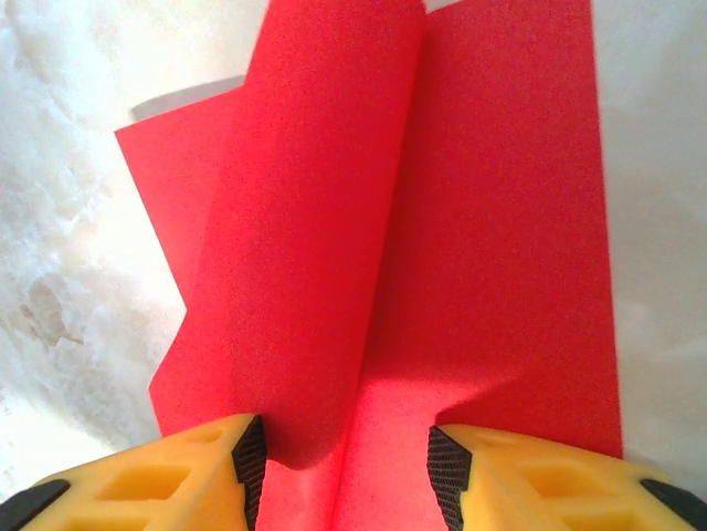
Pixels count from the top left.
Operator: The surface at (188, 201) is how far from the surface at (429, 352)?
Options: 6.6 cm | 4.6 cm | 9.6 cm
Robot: 6.6 cm
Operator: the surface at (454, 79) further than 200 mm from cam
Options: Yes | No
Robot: No
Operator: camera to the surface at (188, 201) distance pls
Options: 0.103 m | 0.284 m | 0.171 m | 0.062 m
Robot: 0.103 m
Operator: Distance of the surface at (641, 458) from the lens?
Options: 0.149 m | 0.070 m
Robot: 0.070 m
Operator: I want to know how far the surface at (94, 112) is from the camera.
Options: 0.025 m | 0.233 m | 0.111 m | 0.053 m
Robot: 0.111 m
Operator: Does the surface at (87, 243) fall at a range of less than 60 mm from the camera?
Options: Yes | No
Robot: No
